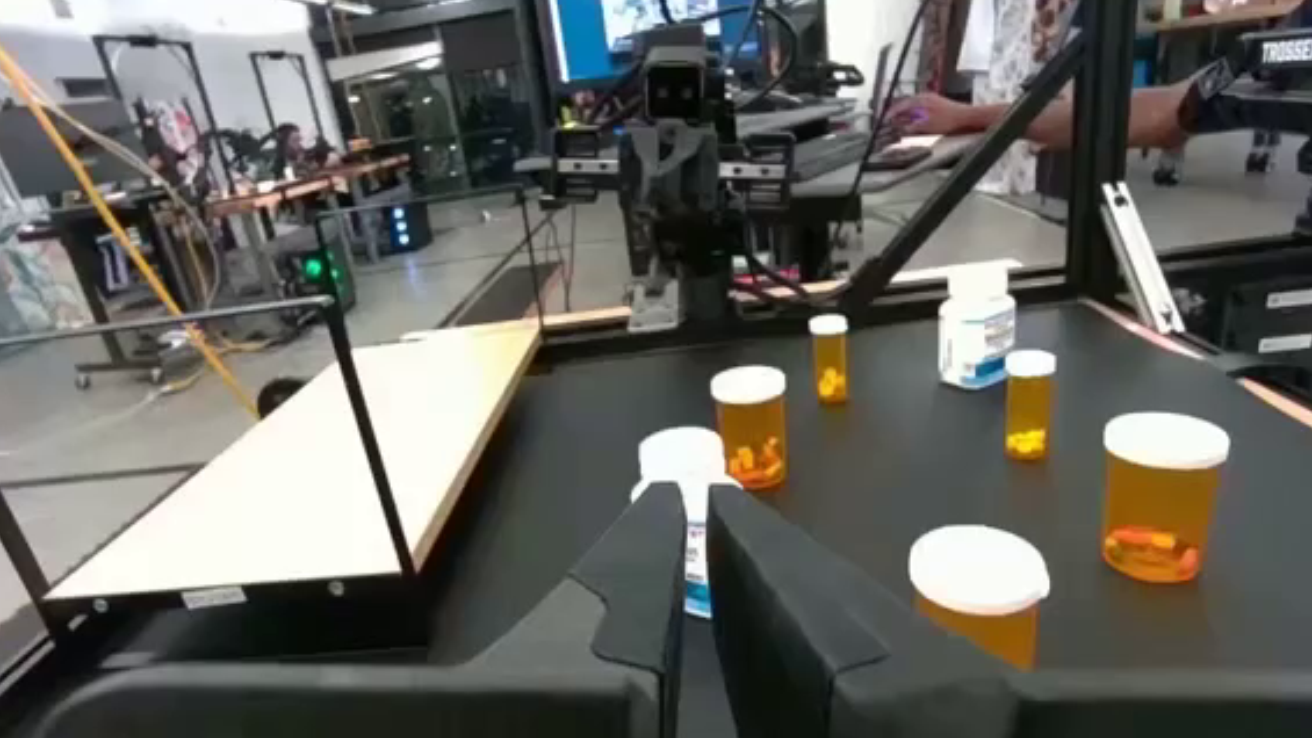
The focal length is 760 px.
toward the white cap located at column 976, row 569, the camera-relative depth direction for the white bottle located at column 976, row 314: closer
The vertical direction in the picture that takes the white bottle to the white cap located at column 976, row 569 is down.
